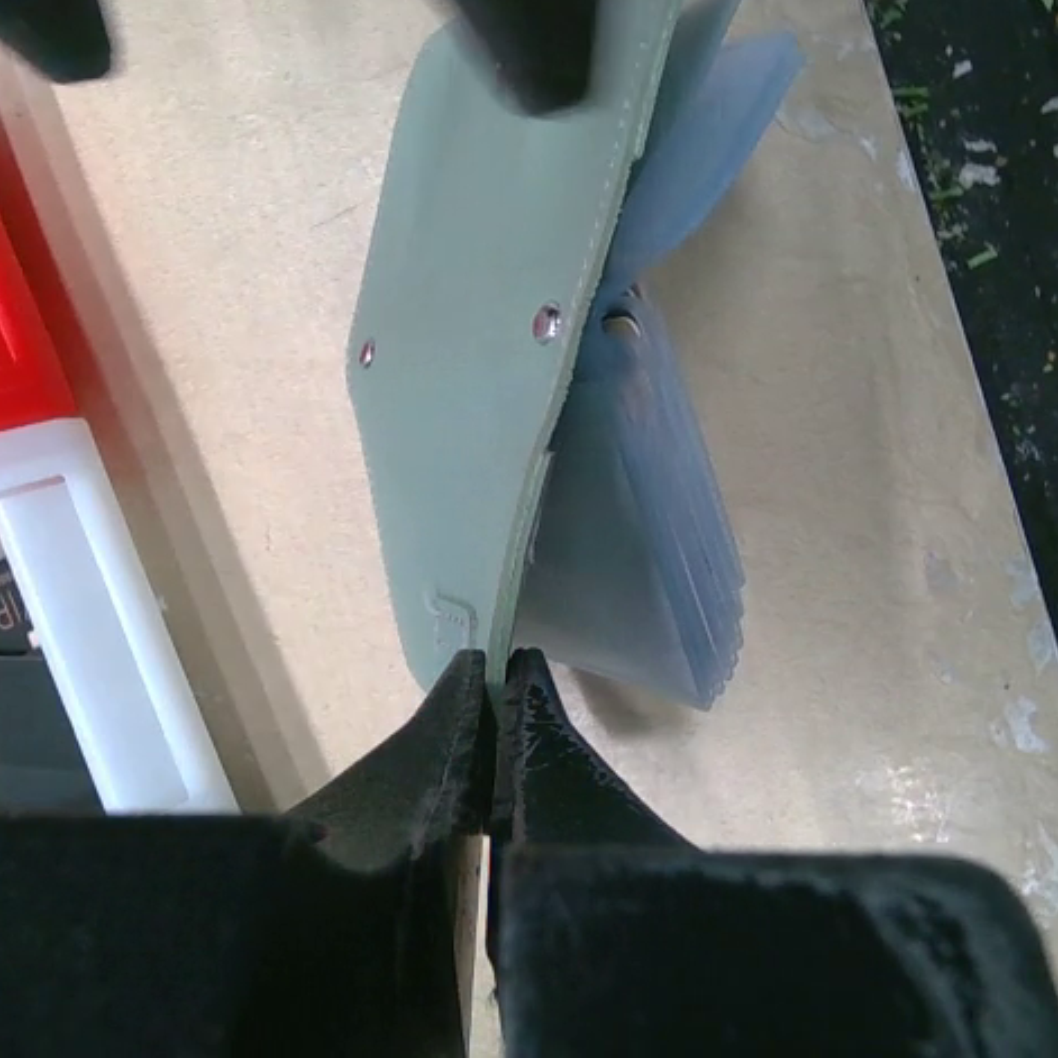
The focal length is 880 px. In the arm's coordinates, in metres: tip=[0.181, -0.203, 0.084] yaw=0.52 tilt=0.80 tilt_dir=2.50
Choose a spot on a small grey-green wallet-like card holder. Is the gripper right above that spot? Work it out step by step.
Small grey-green wallet-like card holder: pixel (537, 463)
Going straight down, the gripper lands at: (553, 643)
Gap right in the picture ≈ 0.011 m
Gap up in the picture ≈ 0.035 m
Picture right, in the arm's axes = (cos(yaw), sin(yaw)) = (cos(0.52), sin(0.52)) = (0.868, 0.497)
Picture up, in the arm's axes = (-sin(yaw), cos(yaw)) = (-0.497, 0.868)
Move = gap right × picture right + gap up × picture up = 0.011 × (0.868, 0.497) + 0.035 × (-0.497, 0.868) = (-0.008, 0.036) m
Goal = tip + move = (0.181, -0.203) + (-0.008, 0.036) = (0.173, -0.167) m
Distance to move = √((-0.008)² + 0.036²) = 0.037 m
Lined up (within 0.02 m)? 0.037 ≥ 0.02, so no
